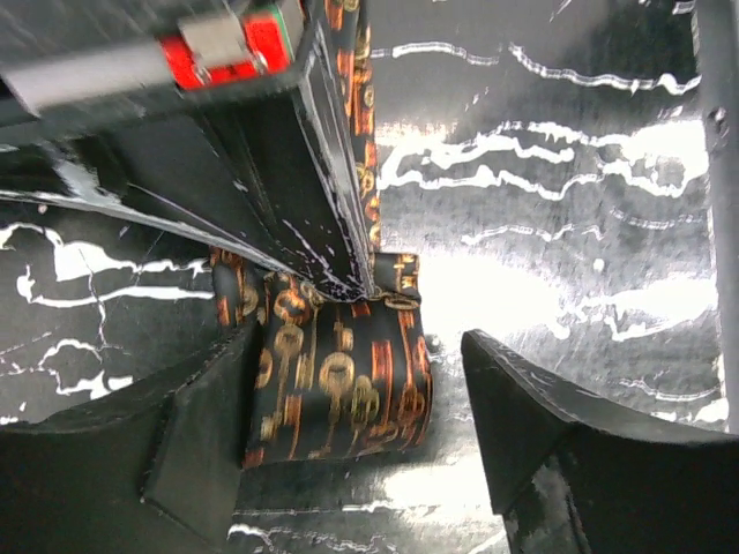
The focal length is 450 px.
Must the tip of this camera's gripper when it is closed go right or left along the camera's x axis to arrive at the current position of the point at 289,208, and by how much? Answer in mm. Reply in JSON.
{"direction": "left", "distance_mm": 19}

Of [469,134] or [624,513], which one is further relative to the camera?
[469,134]

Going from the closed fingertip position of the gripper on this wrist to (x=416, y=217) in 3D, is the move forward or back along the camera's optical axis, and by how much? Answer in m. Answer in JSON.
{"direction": "forward", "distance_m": 0.028}

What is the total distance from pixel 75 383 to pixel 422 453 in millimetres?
126

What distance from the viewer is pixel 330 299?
147mm

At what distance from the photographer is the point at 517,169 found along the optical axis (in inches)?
7.24

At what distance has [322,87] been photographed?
0.09 metres

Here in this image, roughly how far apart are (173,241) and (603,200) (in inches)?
6.78

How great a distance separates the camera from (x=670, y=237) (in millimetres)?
189

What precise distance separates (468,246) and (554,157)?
0.05 metres

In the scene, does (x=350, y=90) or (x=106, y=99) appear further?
(x=350, y=90)

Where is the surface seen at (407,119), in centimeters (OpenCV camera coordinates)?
(1.4, -6.5, 18.1)

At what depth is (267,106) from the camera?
0.09m

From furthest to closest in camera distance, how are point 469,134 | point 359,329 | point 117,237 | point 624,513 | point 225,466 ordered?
point 469,134
point 117,237
point 359,329
point 225,466
point 624,513

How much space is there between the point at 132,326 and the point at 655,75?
239mm

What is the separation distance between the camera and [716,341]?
0.613 ft

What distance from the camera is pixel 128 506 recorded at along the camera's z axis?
66 millimetres

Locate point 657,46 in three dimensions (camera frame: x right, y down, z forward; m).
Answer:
(0.128, -0.104, 0.198)

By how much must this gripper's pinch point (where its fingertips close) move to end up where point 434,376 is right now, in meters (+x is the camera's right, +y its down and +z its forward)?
(0.026, 0.017, 0.022)

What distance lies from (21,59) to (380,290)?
10.5 centimetres

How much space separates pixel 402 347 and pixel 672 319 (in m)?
0.12

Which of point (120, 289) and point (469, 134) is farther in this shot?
point (469, 134)

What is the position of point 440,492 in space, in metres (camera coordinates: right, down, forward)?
(0.026, 0.079, 0.167)

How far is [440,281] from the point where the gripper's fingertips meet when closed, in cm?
4.4

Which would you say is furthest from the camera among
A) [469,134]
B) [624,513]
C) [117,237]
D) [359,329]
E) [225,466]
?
[469,134]

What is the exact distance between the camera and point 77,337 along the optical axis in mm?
158

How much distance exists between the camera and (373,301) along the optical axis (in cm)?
14.8
